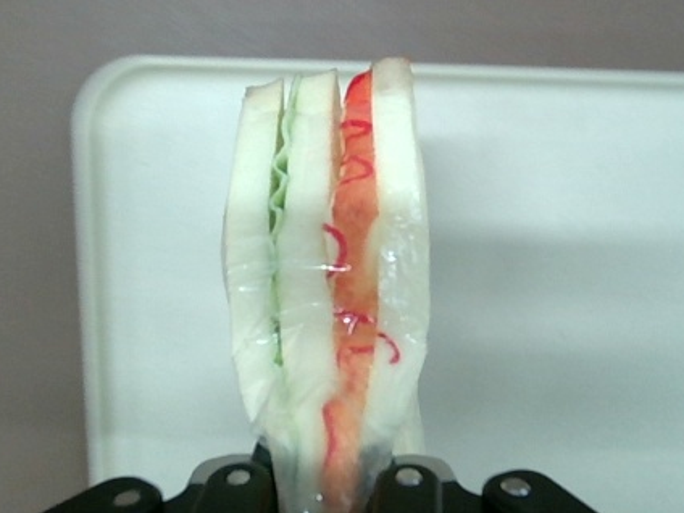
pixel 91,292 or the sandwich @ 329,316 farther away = pixel 91,292
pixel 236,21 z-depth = 288 millimetres
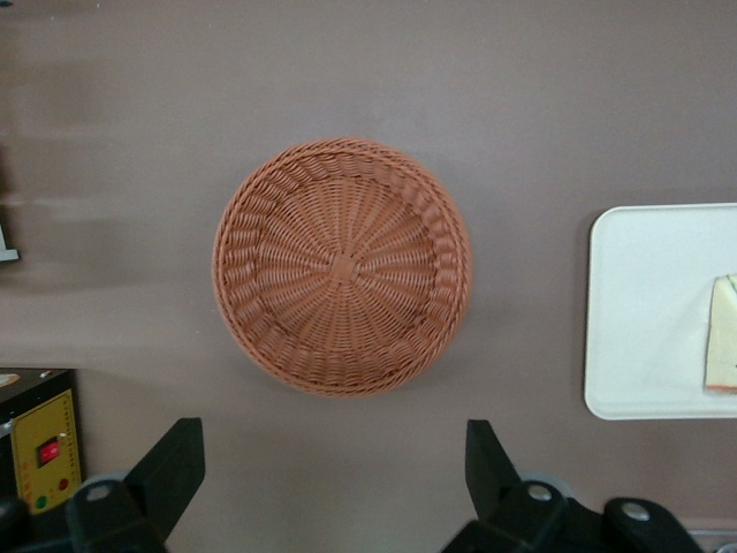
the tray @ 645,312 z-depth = 547 millimetres
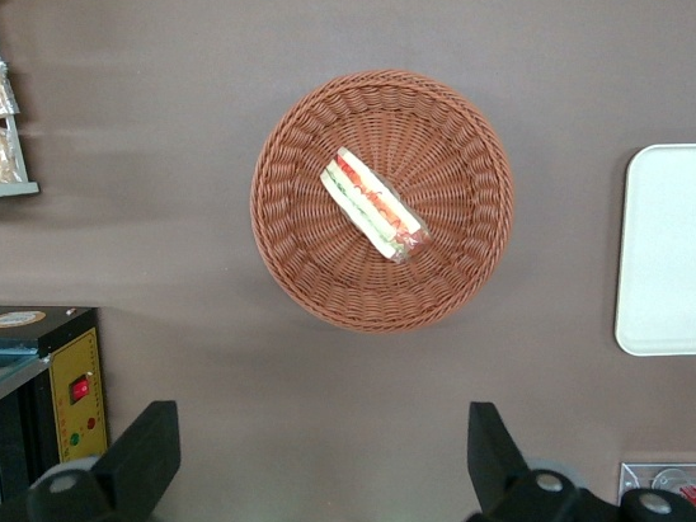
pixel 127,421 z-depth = 676 millimetres
